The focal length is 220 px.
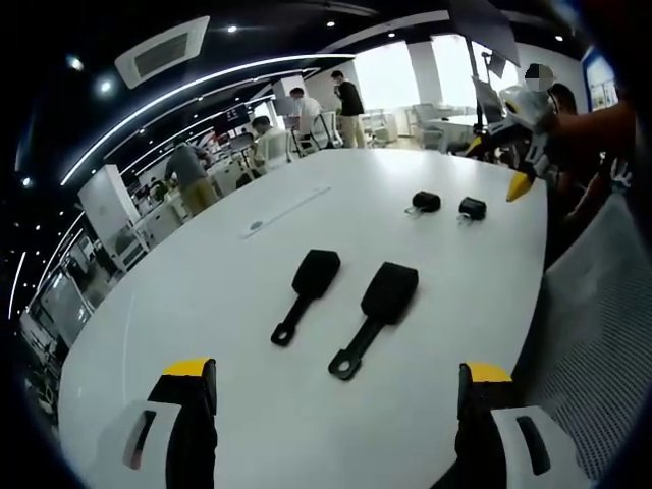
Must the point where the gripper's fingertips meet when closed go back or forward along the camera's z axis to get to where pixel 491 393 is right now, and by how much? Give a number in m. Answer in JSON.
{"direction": "back", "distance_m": 0.058}

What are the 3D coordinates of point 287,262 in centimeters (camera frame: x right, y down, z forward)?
(-9.3, 0.4, 40.0)

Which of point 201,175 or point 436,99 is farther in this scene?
point 436,99

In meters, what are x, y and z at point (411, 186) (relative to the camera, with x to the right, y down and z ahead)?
(0.195, -0.194, 0.525)

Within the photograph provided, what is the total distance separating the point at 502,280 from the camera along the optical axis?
24.6 centimetres

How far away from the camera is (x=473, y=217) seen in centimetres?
36.2

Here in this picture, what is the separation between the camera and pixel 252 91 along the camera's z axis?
4.48 meters

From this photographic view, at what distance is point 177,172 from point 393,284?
10.128 feet

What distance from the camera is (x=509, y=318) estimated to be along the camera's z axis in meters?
0.20

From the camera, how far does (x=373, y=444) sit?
0.15 metres

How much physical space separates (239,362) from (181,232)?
81.3cm

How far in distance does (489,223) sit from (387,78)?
5.00 m

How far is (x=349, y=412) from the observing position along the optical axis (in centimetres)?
18.3

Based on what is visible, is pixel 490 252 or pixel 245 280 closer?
pixel 490 252

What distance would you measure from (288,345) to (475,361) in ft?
0.75

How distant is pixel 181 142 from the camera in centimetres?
201.4

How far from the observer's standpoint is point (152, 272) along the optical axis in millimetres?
572

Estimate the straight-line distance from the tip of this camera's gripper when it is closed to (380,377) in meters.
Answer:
0.12

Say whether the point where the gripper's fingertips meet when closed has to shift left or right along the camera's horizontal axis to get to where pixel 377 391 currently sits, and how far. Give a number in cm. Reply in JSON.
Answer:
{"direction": "right", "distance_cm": 3.8}

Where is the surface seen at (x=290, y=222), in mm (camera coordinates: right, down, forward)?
(-116, -94, 526)

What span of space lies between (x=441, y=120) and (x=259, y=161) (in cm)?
222.3

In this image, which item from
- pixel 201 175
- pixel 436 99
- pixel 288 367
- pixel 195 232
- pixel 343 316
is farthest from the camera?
pixel 436 99

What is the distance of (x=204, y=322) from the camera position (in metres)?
0.33

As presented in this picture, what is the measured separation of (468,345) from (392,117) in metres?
4.98

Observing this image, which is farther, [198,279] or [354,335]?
[198,279]

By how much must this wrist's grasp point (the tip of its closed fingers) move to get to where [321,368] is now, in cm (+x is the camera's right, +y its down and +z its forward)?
(-2.2, 6.7, 11.4)

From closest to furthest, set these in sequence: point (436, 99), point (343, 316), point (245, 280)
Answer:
point (343, 316) < point (245, 280) < point (436, 99)
